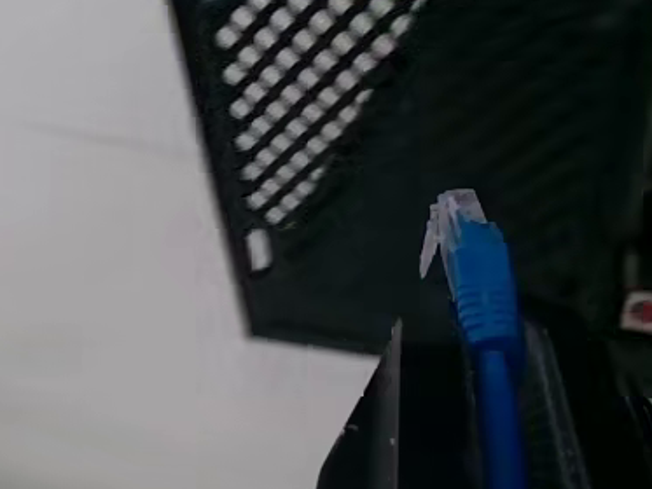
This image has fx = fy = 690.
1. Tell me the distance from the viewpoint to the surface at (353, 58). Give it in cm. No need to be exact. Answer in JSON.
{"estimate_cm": 20}
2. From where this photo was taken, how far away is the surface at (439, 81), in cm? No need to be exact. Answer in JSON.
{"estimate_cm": 19}
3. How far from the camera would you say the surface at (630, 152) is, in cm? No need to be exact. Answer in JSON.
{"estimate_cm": 18}
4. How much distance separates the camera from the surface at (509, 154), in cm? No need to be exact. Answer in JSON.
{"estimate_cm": 20}
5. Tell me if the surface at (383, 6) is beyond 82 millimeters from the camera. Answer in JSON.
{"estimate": true}
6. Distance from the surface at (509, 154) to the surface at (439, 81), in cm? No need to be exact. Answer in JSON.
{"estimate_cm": 3}
